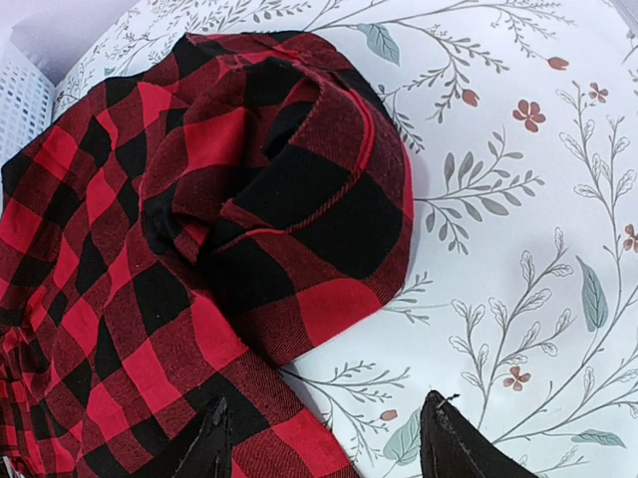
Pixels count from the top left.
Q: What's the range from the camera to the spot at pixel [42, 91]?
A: Roughly 0.288m from the viewpoint.
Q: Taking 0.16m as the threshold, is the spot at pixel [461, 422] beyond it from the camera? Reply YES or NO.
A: NO
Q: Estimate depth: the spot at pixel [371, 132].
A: I'd say 0.106m.
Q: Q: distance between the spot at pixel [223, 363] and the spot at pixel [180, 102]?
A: Close to 0.169m.
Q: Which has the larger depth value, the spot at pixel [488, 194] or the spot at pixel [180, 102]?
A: The spot at pixel [180, 102].
